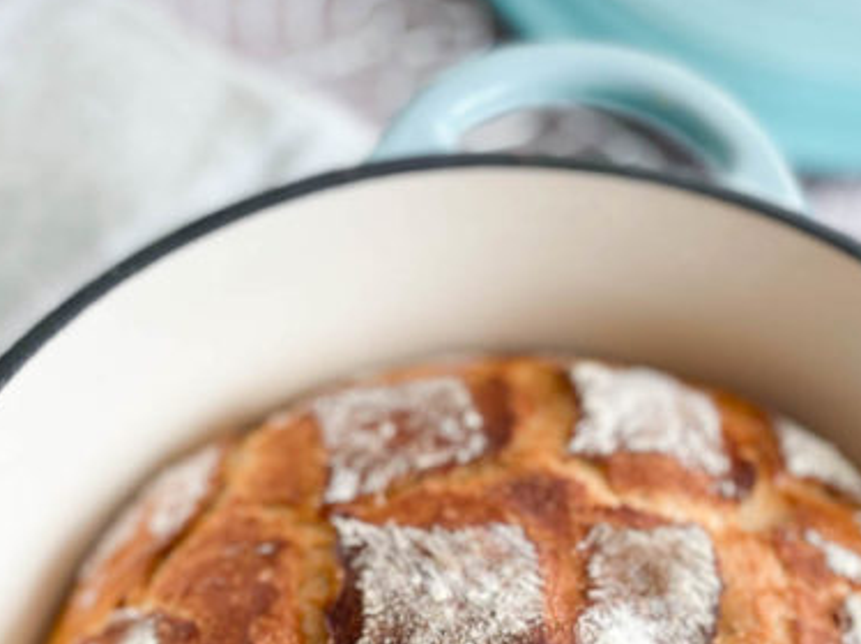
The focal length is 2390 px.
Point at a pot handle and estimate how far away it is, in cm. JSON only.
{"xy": [608, 93], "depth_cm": 54.9}
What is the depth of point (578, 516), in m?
0.514
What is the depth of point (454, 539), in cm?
50.7
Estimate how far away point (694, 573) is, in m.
0.506
